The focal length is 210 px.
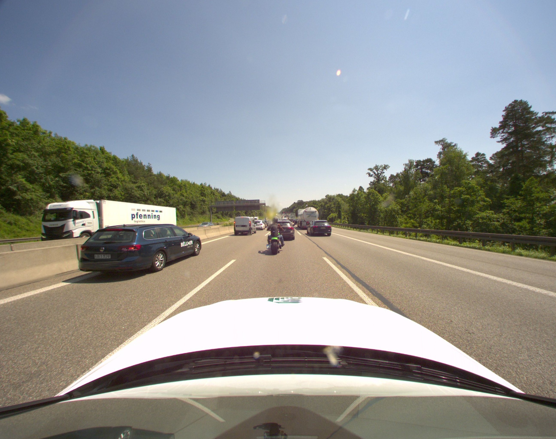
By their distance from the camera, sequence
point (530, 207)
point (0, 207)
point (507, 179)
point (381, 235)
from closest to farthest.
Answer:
1. point (381, 235)
2. point (530, 207)
3. point (0, 207)
4. point (507, 179)

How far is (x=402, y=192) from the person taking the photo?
5102 centimetres

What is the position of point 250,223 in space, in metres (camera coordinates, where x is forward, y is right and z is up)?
(20.65, -3.13, -0.52)

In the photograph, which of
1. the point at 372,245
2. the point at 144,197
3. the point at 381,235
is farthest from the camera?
the point at 144,197

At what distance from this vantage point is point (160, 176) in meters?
67.5

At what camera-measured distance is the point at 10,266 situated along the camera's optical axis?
16.4 feet

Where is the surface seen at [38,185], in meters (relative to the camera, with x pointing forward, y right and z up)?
(31.07, -36.42, 4.76)

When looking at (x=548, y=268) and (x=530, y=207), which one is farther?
(x=530, y=207)

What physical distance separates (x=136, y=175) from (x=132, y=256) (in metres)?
58.6

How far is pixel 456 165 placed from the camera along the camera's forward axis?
36328mm

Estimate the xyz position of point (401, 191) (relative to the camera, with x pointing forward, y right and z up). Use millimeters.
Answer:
(49727, 28579, 6341)

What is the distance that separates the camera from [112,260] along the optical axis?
5.20 m

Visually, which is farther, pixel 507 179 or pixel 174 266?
pixel 507 179

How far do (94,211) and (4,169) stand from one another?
60.2 ft

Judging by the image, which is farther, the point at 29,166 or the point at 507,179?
the point at 507,179

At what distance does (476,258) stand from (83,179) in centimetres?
5493

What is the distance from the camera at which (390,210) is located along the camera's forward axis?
35.2m

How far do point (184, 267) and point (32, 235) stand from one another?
32258 millimetres

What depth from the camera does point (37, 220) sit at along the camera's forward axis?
96.2 ft

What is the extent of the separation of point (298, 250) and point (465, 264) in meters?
6.13

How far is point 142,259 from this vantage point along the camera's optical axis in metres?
5.79

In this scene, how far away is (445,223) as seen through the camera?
27.2m

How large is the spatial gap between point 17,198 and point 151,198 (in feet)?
97.0
